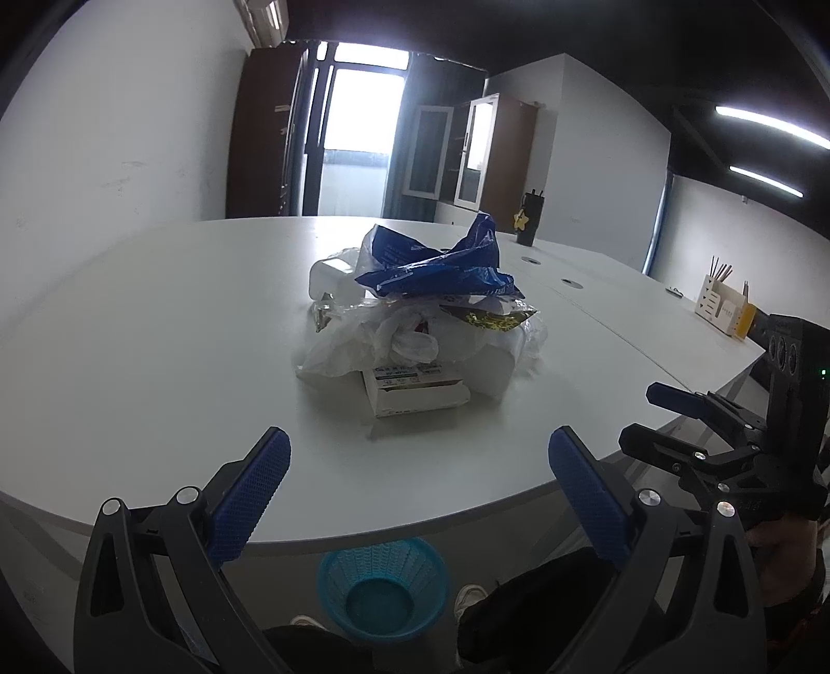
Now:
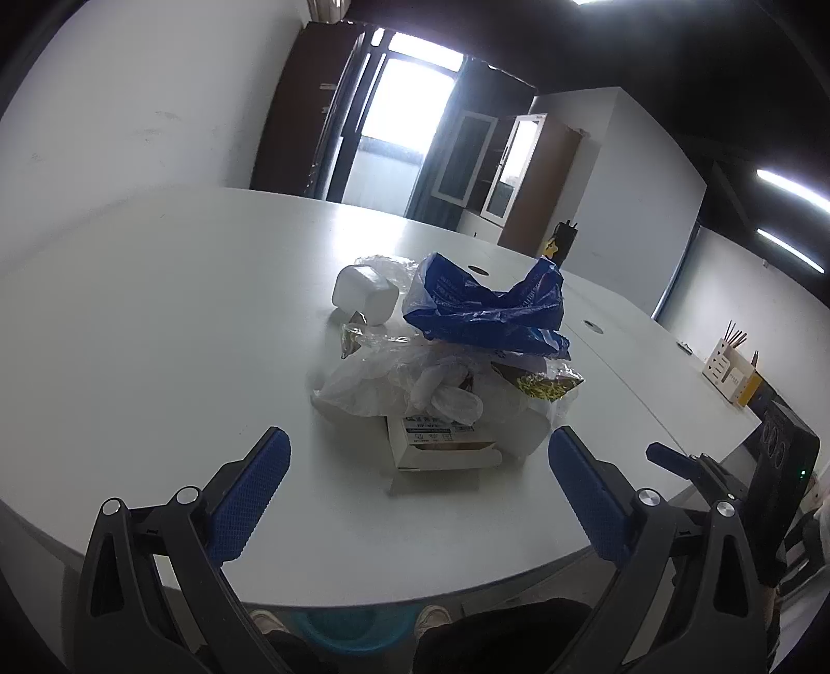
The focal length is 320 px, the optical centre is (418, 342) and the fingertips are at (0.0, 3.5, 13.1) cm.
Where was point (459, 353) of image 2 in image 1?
[411, 304]
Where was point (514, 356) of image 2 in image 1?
[464, 299]
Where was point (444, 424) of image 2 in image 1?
[411, 370]
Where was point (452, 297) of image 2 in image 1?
[401, 261]
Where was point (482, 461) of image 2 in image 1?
[453, 399]
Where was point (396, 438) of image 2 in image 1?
[371, 389]
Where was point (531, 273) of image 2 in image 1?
[472, 227]
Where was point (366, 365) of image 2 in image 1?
[337, 333]
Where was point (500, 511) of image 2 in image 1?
[478, 443]
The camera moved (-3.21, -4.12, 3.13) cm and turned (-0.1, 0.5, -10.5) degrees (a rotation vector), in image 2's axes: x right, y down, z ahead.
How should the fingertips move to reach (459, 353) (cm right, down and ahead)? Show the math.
Match in image 1: (411, 304)
Lens distortion: small
Corrected for the turn = (411, 304) rotated by (0.1, -0.5, 10.5) degrees = (415, 303)
Parallax in y = 303 − 353 = -50 px
Pixels from centre = 303 − 342 = -39 px
Depth = (focal length × move down − pixels from centre × move ahead) / parallax = (320 × (-4.12) − (-39) × 3.13) / (-50) = (-1318.4 − (-122.07)) / (-50) = -1196.33 / (-50) = 23.9 cm
Right of the camera = (x − centre x) × depth / focal length = (459 − 418) × 23.9 / 320 = 3.1 cm
Down from the camera = (y − centre y) × depth / focal length = (353 − 342) × 23.9 / 320 = 0.8 cm
Offset = (right, down, depth) − fingertips = (3.1, 0.8, 23.9) − (0.0, 3.5, 13.1) = (3.1, -2.7, 10.8) cm
If I closed now, would that point be between the fingertips? no
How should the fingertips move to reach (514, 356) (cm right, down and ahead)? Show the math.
Match in image 1: (464, 299)
Lens distortion: small
Corrected for the turn = (464, 299) rotated by (0.1, -0.5, 10.5) degrees = (468, 307)
Parallax in y = 307 − 356 = -49 px
Pixels from centre = 307 − 342 = -35 px
Depth = (focal length × move down − pixels from centre × move ahead) / parallax = (320 × (-4.12) − (-35) × 3.13) / (-49) = (-1318.4 − (-109.55)) / (-49) = -1208.85 / (-49) = 24.7 cm
Right of the camera ≈ 7.7 cm
Down from the camera ≈ 1.2 cm
Offset = (right, down, depth) − fingertips = (7.7, 1.2, 24.7) − (0.0, 3.5, 13.1) = (7.7, -2.3, 11.6) cm
If I closed now, would that point be between the fingertips? no
